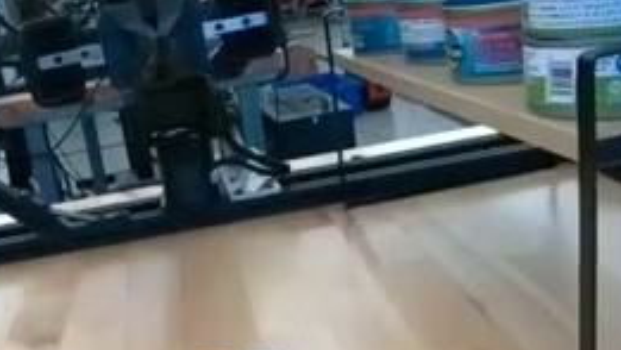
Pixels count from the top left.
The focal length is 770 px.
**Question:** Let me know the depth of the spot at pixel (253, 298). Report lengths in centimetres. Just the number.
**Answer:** 52.3

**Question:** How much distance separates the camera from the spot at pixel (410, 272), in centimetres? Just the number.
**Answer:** 54.1

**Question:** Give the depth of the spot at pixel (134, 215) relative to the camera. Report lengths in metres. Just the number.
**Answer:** 0.677

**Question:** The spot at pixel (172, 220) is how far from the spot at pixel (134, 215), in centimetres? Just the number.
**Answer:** 3.5

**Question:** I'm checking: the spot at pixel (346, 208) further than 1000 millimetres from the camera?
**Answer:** No

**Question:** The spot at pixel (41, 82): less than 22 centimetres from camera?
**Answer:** No

